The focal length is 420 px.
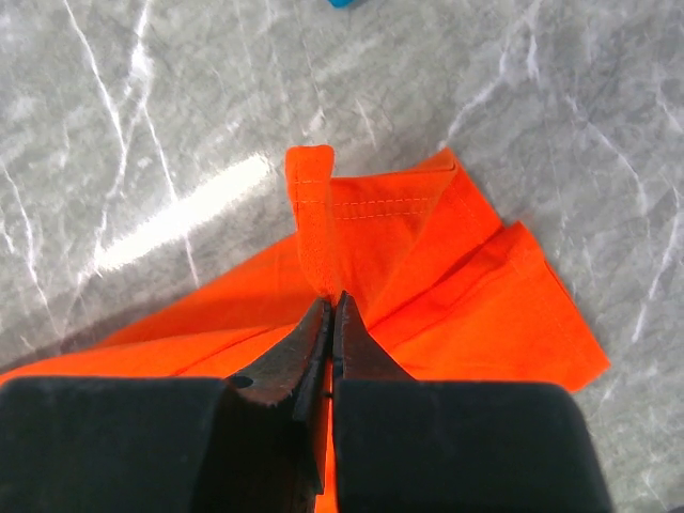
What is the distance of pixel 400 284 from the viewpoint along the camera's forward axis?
25.2cm

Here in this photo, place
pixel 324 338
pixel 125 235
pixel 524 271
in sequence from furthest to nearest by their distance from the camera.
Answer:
1. pixel 125 235
2. pixel 524 271
3. pixel 324 338

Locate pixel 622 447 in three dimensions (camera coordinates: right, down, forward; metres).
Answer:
(0.187, 0.133, 0.286)

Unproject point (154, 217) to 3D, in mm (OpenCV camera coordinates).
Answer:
(-120, -23, 256)

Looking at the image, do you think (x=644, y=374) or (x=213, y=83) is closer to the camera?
(x=213, y=83)

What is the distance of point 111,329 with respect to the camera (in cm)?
27.7

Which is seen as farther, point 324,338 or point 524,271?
point 524,271

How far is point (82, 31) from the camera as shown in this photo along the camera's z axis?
231 mm

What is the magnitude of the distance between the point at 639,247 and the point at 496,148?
107 millimetres

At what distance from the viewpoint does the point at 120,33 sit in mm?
231

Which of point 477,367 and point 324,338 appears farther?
point 477,367

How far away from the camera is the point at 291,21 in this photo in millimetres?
226

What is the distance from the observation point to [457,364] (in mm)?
259

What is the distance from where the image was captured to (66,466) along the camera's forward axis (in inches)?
1.18

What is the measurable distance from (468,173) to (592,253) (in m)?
0.091

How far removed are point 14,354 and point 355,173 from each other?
0.263m

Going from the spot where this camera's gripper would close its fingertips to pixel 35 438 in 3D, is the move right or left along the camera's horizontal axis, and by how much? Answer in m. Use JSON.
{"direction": "left", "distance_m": 0.018}

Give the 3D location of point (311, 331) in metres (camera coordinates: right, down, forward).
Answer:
(-0.010, 0.020, 0.106)

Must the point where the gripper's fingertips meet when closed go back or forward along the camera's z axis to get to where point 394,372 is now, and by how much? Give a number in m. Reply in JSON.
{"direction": "back", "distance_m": 0.068}

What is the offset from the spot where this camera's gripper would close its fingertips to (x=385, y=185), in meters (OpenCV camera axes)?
(0.024, -0.055, 0.076)

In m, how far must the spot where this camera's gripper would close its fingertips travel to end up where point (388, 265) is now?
0.085

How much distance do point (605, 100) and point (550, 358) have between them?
6.05 inches

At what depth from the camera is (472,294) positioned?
0.242 metres

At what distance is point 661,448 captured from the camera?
285 mm

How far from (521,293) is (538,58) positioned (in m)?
0.131

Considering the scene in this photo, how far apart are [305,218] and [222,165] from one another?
0.379ft

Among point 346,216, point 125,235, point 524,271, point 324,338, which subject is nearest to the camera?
point 324,338
